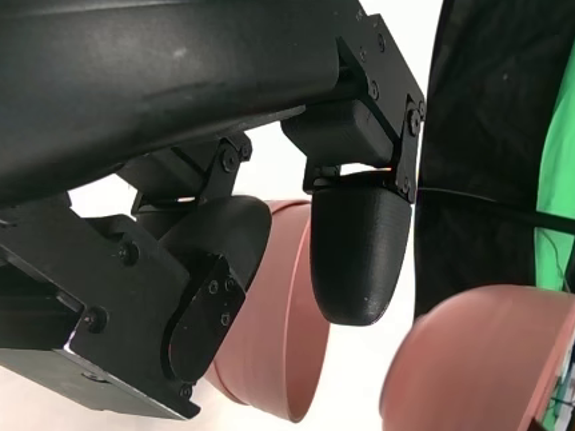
So is the spot at (338, 423) further from the camera than 1 meter, would you say? Write 1 for yes and 0 for no. -> 0
So is the spot at (43, 296) further from the camera than 0.05 meters, would you say? Write 1 for yes and 0 for no. -> 1
So is the spot at (552, 116) further from the camera than 0.57 meters, would you say? Write 1 for yes and 0 for no. -> 1
So is the spot at (320, 247) further from the camera than 0.11 meters, would you say? Write 1 for yes and 0 for no. -> 1
So is the spot at (460, 218) further from the camera than 2 meters, would you say? Write 1 for yes and 0 for no. -> 0
So is the spot at (172, 32) further from the camera than 0.03 meters, would you say? Write 1 for yes and 0 for no. -> 1
The spot at (276, 190) — depth? -> roughly 0.38 meters
Distance from the spot at (43, 296) to the spot at (460, 218)? -> roughly 0.88 meters
